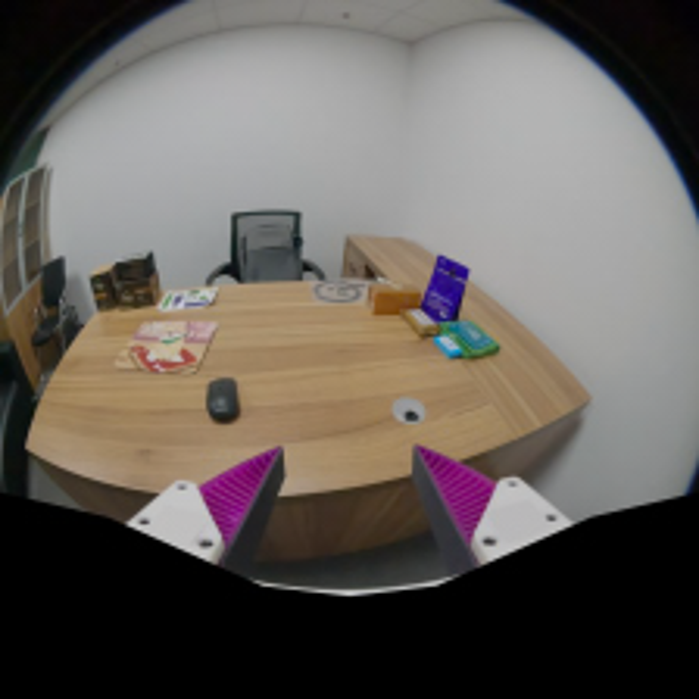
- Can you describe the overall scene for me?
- This looks like an office with plain white walls and a large wooden desk with a chair behind it. Several items are spread over the desk, including dark boxes and printed items on the left and a group of colourful packages on the right. A black computer mouse sits nearer the front.
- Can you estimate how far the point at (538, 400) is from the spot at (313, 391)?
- Looks like 57.2 centimeters.
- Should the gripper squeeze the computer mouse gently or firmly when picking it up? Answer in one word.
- Gently
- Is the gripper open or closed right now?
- It is open.
